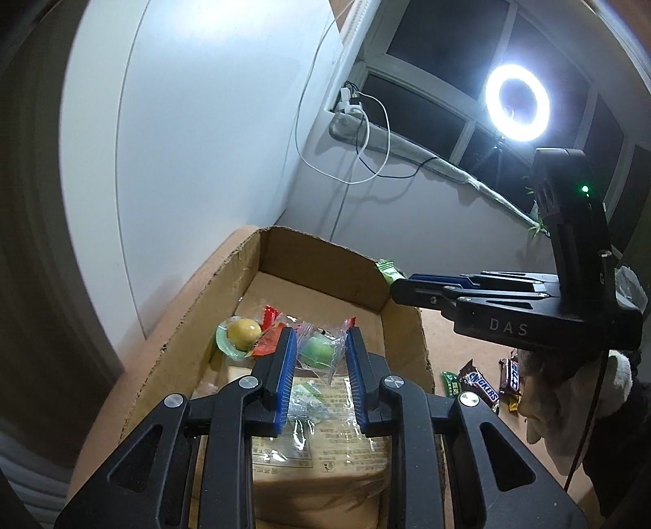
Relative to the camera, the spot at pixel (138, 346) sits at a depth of 15.5 centimeters.
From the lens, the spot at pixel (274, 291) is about 25.9 centimeters away.
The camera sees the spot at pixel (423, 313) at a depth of 32.7 centimeters.
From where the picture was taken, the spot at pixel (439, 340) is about 29.4 centimeters away.
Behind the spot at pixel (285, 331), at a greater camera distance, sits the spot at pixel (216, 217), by 15.6 centimeters.
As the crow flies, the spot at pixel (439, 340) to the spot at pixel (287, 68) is 41.3 centimeters.
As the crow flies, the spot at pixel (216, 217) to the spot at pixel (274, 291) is 11.0 centimeters.
